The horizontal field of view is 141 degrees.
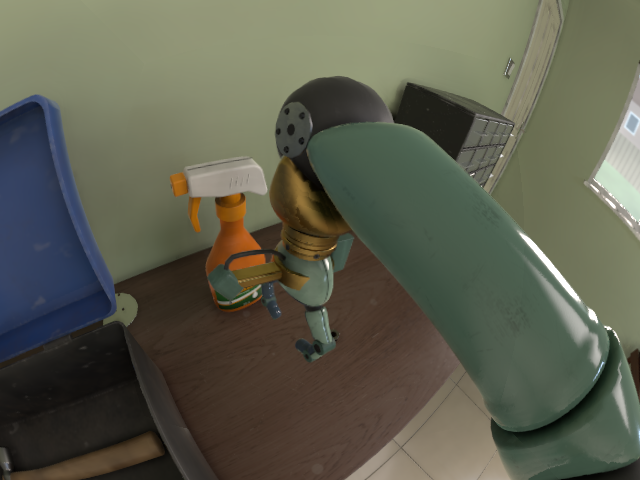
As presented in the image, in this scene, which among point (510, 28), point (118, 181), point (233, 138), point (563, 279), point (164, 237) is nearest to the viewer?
point (563, 279)

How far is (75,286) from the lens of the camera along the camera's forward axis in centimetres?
19.1

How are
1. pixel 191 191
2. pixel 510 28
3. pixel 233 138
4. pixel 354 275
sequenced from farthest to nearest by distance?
pixel 510 28 → pixel 354 275 → pixel 233 138 → pixel 191 191

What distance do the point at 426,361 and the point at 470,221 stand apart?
0.349m

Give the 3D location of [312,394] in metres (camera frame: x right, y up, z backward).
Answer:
(-0.010, -0.198, -0.293)

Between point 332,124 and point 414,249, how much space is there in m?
0.064

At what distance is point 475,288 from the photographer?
0.075 meters

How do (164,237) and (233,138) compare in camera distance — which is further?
(164,237)

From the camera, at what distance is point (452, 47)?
0.461 metres

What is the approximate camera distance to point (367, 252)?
499 mm

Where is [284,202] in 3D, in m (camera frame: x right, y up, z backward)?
(-0.018, 0.019, -0.131)

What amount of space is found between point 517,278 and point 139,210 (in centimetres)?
40.4

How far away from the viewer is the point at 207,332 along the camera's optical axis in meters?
0.327

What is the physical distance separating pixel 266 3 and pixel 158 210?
31.9 cm

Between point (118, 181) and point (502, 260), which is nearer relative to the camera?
point (502, 260)

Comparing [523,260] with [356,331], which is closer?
[523,260]

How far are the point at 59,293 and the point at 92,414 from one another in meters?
0.168

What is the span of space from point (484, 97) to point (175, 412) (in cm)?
117.7

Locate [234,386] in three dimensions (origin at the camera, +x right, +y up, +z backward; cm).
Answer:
(-10.8, -18.5, -28.2)

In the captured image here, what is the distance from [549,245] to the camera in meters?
1.658

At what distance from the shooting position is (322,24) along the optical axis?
284 mm

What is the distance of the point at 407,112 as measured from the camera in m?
0.465

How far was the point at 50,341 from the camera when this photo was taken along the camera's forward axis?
0.475 ft
